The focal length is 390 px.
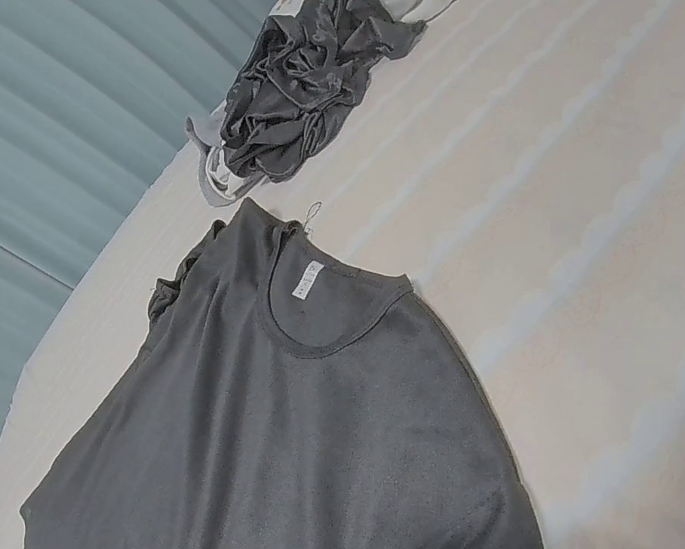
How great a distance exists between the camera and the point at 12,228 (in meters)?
1.347

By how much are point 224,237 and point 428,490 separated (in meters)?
0.352

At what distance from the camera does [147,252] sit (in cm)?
75.7

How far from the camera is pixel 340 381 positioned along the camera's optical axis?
0.763 ft

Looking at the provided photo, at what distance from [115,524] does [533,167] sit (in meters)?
0.436

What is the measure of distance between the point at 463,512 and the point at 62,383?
2.752 feet

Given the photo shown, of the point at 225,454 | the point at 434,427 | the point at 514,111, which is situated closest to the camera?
the point at 434,427

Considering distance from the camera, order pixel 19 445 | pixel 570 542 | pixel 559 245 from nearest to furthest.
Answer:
pixel 570 542
pixel 559 245
pixel 19 445

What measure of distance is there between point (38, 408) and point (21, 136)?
1.186 m

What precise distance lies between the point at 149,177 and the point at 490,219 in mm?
1633

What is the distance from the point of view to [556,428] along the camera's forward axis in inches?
5.88

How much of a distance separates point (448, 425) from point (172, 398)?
26.7 centimetres

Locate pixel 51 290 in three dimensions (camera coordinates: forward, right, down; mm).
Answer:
(1513, -1331, 8)

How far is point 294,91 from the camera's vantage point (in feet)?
1.630

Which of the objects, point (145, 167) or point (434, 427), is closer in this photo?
point (434, 427)

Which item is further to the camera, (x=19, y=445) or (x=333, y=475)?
(x=19, y=445)

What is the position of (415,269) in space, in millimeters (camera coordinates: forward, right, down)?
(259, 47, -4)

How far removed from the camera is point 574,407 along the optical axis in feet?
0.494

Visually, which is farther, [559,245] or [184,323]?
[184,323]

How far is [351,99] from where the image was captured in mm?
490

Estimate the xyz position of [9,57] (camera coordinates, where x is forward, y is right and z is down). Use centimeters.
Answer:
(112.6, -119.3, -93.7)

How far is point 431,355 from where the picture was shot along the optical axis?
0.664 ft

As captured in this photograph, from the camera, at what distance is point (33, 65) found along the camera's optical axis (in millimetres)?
1187
